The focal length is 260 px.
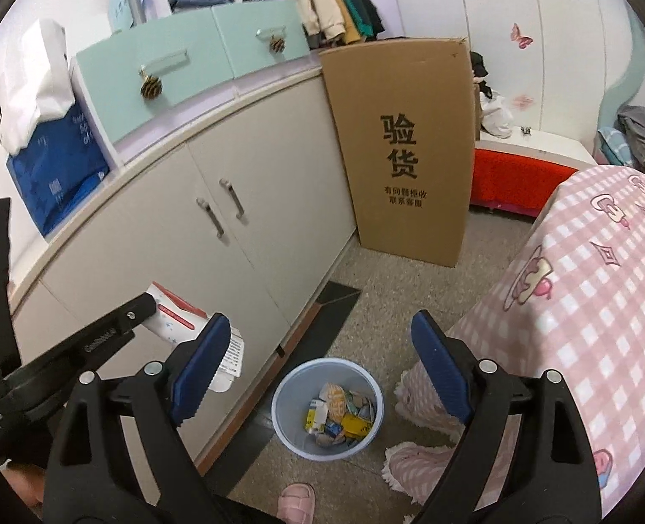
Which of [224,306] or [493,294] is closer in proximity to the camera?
[493,294]

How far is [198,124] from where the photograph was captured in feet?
1.378

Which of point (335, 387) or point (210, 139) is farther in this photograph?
point (335, 387)

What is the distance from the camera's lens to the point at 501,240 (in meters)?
0.978

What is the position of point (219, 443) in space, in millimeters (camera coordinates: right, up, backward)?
(-338, -613, -664)

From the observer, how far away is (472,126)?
566 millimetres

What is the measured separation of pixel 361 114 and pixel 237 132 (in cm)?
40.0

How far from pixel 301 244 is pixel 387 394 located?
550 millimetres

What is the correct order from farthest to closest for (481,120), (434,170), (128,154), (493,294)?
(481,120) > (434,170) > (128,154) > (493,294)

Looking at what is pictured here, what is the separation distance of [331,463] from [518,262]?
29.35 inches

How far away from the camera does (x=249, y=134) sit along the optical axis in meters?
0.538

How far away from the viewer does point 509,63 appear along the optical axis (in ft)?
2.339

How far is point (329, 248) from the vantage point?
3.240 feet

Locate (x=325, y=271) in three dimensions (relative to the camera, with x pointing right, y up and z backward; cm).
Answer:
(1.1, -3.5, -100.2)

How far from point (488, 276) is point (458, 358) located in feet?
3.347

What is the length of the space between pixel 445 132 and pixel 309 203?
474 millimetres

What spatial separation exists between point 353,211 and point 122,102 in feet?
3.030

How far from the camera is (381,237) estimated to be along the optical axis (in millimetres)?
1063

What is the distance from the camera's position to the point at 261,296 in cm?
71.8

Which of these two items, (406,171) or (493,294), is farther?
(406,171)

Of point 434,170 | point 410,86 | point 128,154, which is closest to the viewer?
point 128,154

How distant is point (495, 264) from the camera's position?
916 millimetres

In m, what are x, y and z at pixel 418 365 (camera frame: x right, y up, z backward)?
(0.166, -0.181, -0.406)
